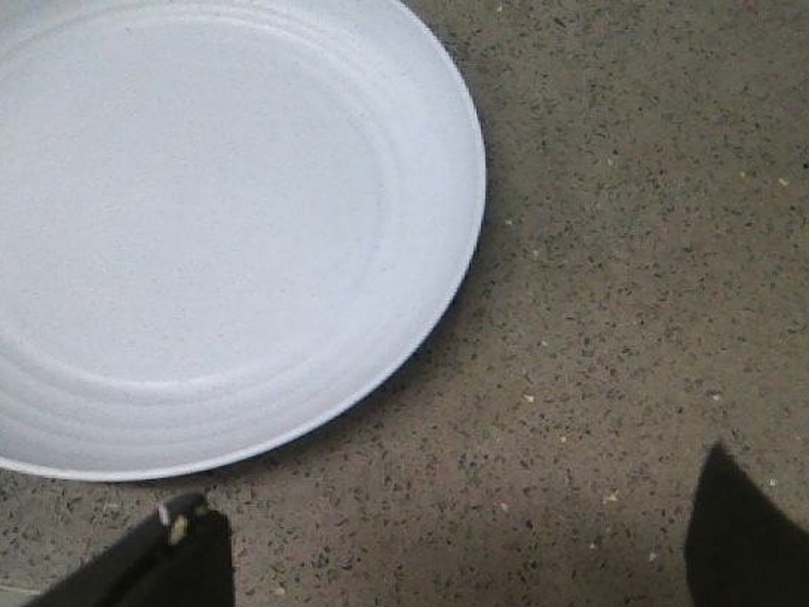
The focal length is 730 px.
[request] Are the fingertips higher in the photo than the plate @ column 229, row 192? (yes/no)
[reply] No.
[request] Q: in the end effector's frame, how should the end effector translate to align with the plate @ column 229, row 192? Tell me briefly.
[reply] I'd say 0.086 meters left and 0.025 meters up.
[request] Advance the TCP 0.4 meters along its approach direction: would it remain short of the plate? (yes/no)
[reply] no
